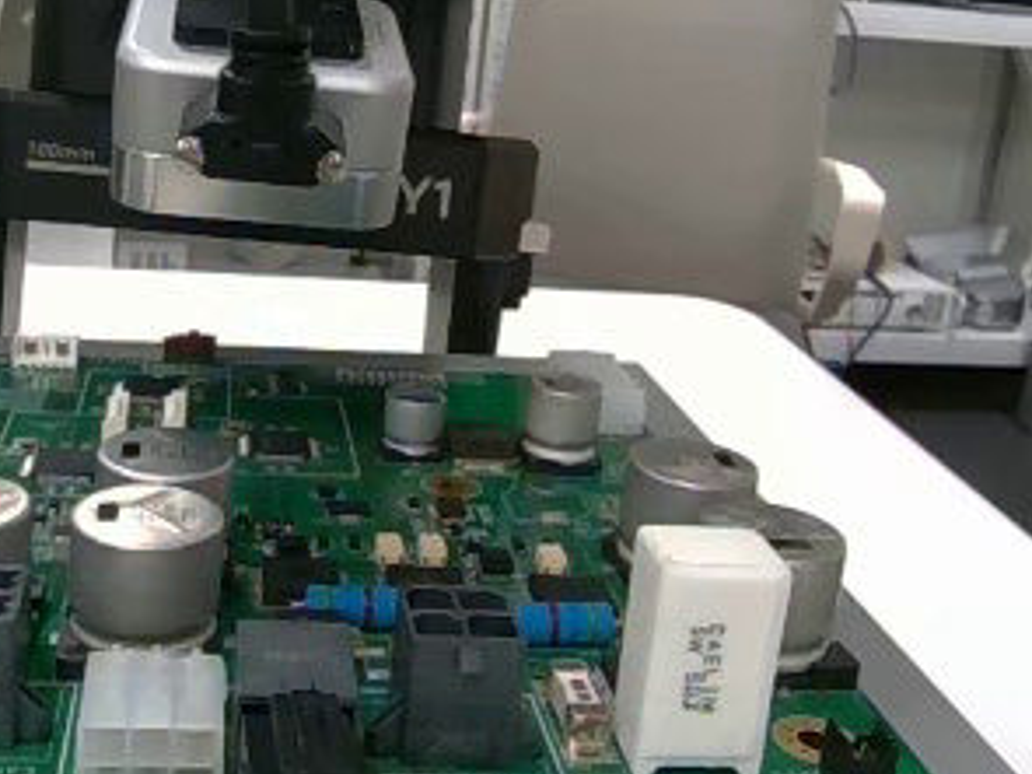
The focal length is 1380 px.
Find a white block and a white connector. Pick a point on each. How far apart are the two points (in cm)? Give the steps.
White block: at (704, 649), depth ≈ 14.3 cm
White connector: at (155, 730), depth ≈ 13.5 cm
Gap across the image ≈ 5.6 cm
Depth gap = 14.3 - 13.5 = 0.8 cm
Straight-line distance = √(gap across the image² + depth gap²) = √(5.6² + 0.8²) = 5.7 cm
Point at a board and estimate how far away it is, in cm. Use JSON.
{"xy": [330, 516], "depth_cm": 20.6}
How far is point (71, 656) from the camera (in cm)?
15.9
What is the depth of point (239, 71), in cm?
17.1
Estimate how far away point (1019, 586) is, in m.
0.52
